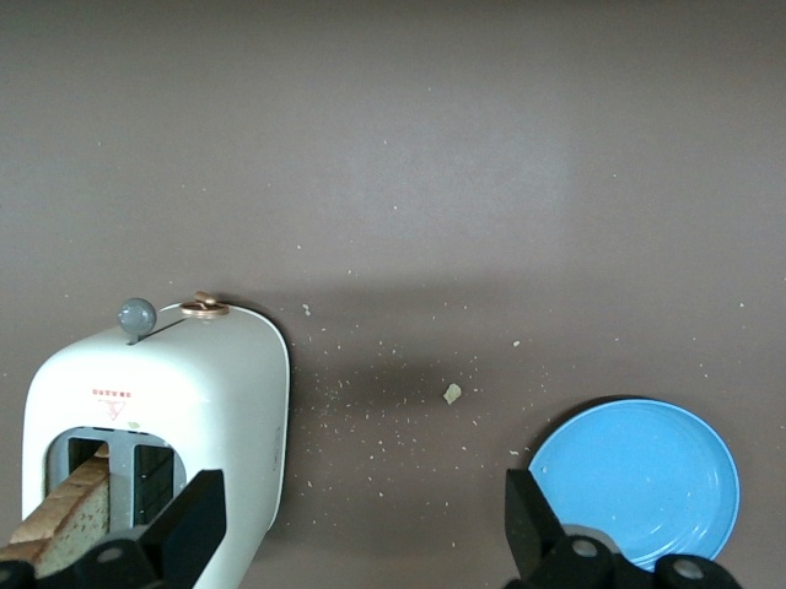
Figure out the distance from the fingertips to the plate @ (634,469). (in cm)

38.2

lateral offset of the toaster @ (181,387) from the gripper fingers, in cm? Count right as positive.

-12.0

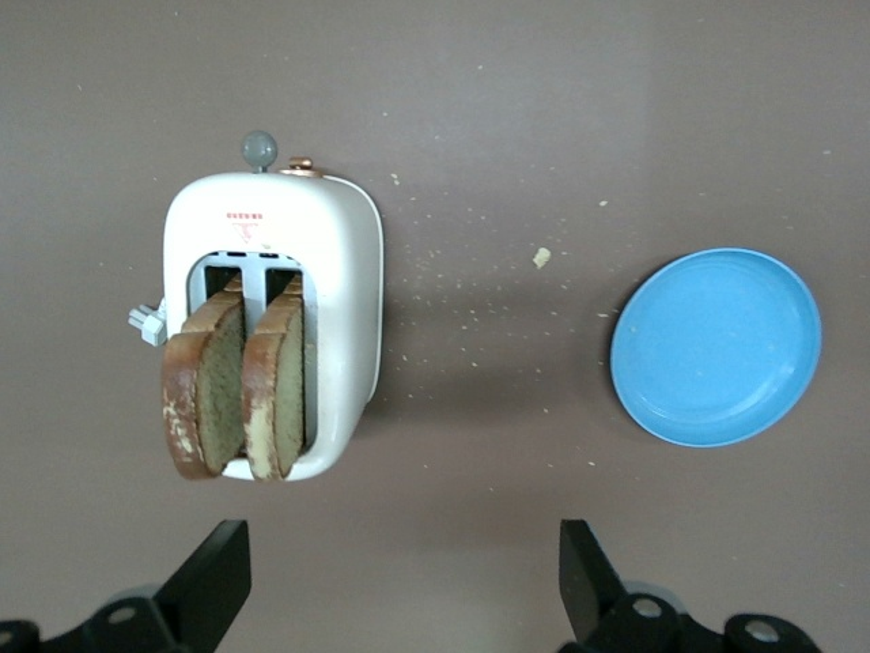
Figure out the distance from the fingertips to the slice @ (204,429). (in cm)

19.2

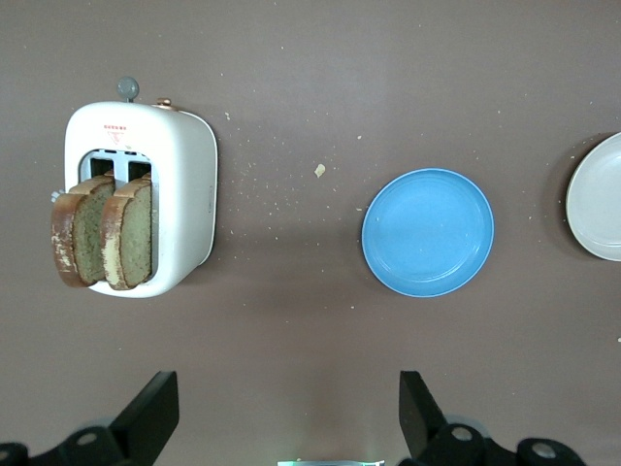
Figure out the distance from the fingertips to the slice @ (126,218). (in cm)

27.1

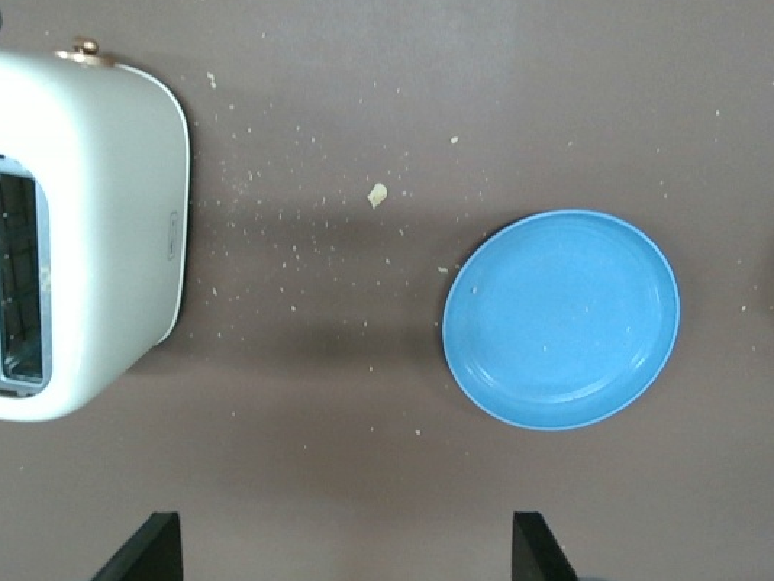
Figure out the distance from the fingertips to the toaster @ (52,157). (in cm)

26.0

